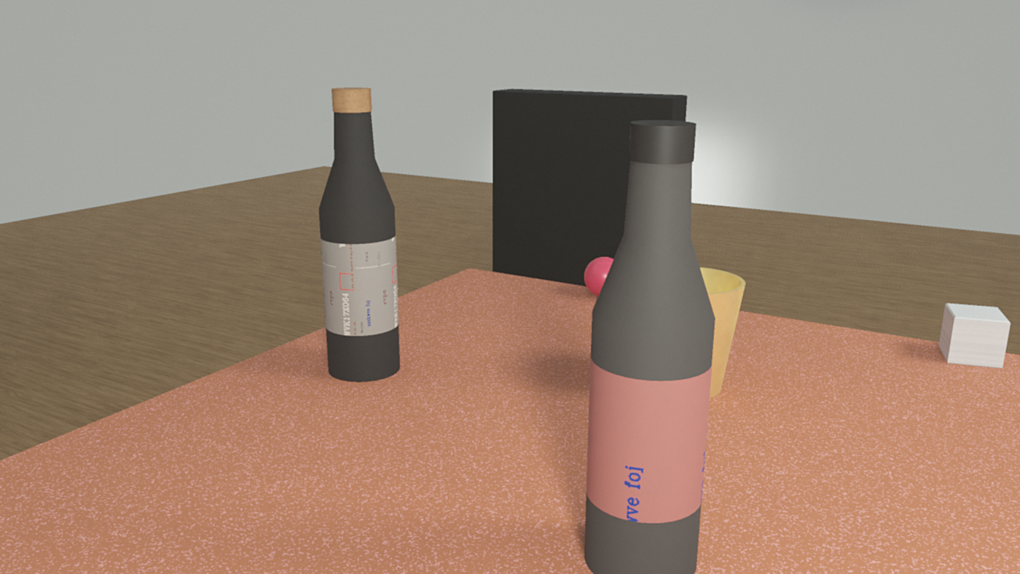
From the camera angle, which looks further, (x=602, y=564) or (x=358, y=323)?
(x=358, y=323)

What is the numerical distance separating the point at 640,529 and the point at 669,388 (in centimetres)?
7.6

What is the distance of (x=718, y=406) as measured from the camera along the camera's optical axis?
0.65 m

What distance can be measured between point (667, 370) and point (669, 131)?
0.359 ft

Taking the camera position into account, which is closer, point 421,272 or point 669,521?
point 669,521

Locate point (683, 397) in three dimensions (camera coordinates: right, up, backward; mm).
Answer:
(82, -52, -402)

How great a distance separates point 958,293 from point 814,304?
25.37 inches

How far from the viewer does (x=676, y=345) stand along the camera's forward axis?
39.3 centimetres

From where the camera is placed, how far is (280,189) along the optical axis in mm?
5711

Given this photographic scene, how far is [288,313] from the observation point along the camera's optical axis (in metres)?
3.14

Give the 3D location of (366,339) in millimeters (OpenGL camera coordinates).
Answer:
(-115, -42, -681)

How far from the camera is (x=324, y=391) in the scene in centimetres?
67.2

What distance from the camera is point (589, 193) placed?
3122 mm

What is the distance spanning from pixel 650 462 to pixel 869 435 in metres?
0.27

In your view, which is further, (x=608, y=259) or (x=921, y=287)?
(x=921, y=287)

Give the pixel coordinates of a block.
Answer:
(974, 335)

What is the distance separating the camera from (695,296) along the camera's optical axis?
0.40 m

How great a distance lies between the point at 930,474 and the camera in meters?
0.55
